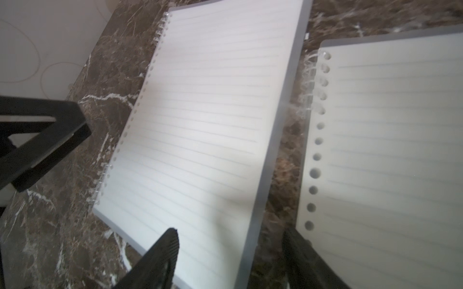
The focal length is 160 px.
Looking down the gripper's axis, how far ahead of the tips is the top lined page at (182, 179)? Reply in plain English.
The top lined page at (182, 179): 2.2 inches.
Where does the top lined page at (182, 179) sit, left or right, with respect to the gripper? Reply in plain English.
For the top lined page at (182, 179), it's left.
